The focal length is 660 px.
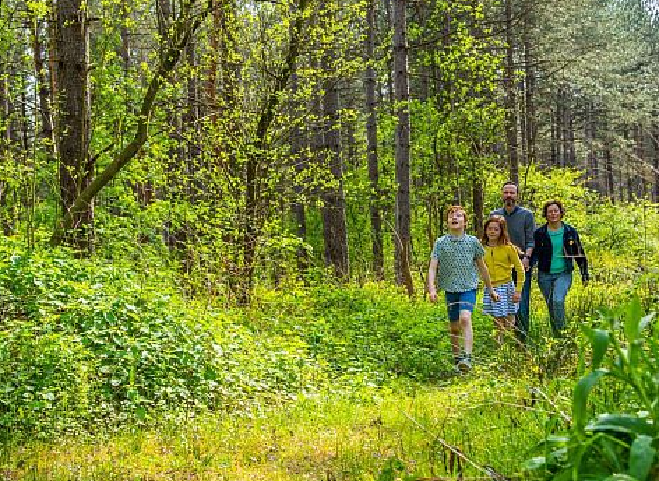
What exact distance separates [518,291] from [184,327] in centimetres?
419

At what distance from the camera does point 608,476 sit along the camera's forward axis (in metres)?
1.92

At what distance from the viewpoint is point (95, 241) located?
9.08 meters

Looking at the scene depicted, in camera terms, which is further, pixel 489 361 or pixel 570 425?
pixel 489 361

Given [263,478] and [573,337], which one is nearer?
[263,478]

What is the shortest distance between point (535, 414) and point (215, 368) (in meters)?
3.37

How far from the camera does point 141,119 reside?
7.96 metres

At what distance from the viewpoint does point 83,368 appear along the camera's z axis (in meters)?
5.31

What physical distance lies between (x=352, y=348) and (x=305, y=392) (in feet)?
8.49

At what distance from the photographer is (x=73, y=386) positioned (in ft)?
17.1

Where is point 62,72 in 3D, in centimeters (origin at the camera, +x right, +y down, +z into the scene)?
(-373, -235, 899)

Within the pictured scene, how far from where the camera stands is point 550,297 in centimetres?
892

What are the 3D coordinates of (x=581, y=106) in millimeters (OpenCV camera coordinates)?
(16064, -8538, 44449)

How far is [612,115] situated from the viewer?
3472 cm

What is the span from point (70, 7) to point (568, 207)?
61.8 ft

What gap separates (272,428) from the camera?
517 centimetres

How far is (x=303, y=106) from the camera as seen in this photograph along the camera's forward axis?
12301 mm

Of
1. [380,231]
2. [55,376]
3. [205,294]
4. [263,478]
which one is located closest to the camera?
[263,478]

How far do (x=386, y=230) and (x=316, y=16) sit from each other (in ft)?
41.4

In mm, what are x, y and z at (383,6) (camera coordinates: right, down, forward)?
(2113, -9390, 27146)

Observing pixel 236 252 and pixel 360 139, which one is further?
pixel 360 139

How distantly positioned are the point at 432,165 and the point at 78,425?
54.8ft

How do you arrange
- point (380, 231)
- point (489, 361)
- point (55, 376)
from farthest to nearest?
point (380, 231) → point (489, 361) → point (55, 376)
